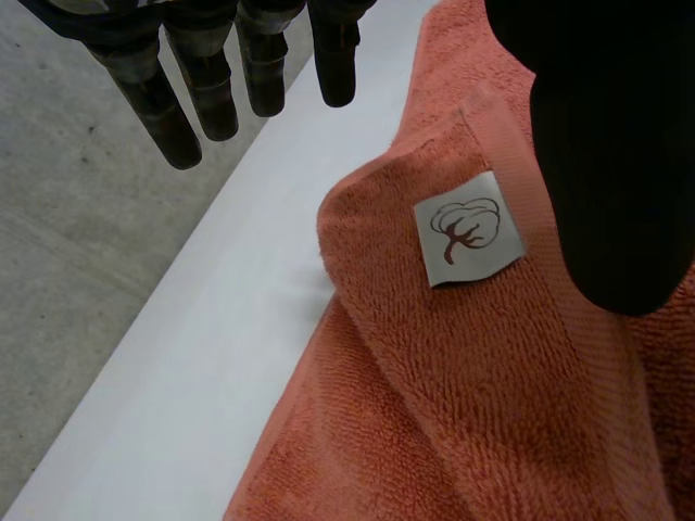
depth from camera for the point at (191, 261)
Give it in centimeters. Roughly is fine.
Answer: About 50 cm.
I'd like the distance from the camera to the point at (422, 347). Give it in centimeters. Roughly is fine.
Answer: 14 cm from the camera.
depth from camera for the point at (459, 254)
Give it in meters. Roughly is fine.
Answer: About 0.15 m from the camera.
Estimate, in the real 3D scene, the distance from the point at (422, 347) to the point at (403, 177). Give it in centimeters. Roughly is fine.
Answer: ~9 cm
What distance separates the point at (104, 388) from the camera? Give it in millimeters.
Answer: 462 mm, roughly.
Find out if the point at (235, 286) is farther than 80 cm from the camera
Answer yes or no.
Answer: no
